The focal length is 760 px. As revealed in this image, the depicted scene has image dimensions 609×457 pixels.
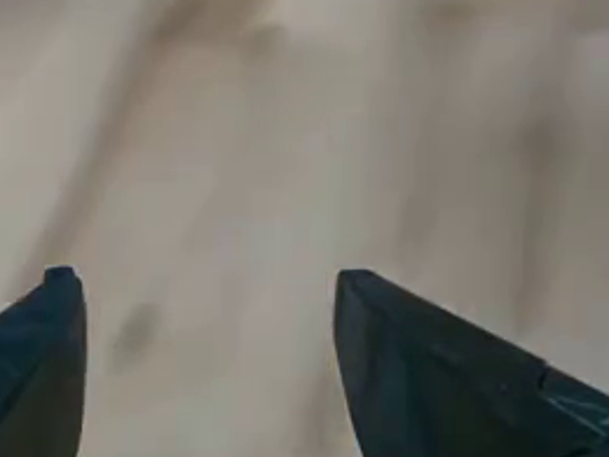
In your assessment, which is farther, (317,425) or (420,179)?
(420,179)

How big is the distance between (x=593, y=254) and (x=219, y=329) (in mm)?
138

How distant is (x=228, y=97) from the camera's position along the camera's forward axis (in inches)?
12.34

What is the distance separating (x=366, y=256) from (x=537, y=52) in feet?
0.426

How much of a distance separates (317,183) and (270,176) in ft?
0.059

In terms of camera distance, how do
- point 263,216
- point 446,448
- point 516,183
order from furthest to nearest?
point 516,183 > point 263,216 > point 446,448

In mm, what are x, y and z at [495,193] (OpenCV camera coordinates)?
(70, -14, 307)

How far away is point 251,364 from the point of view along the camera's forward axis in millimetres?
259

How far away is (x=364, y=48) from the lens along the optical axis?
0.336m

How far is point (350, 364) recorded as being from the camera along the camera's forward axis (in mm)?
104

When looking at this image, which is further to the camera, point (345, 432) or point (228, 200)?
point (228, 200)

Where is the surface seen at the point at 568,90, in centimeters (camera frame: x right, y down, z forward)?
(10.6, -5.8, 33.7)

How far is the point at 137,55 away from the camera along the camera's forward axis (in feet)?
1.045

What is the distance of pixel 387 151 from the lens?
0.310 meters

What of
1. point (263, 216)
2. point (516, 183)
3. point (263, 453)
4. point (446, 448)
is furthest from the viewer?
point (516, 183)

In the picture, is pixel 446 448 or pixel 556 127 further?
pixel 556 127

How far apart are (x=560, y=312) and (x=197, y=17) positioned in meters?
0.187

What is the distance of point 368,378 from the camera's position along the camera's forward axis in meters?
0.098

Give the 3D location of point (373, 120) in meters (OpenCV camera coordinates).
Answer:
(0.026, -0.044, 0.316)

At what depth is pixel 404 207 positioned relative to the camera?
29.7 cm

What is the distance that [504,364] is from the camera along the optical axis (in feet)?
0.268

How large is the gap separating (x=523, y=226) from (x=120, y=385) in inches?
6.19

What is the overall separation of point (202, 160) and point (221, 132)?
0.016 metres
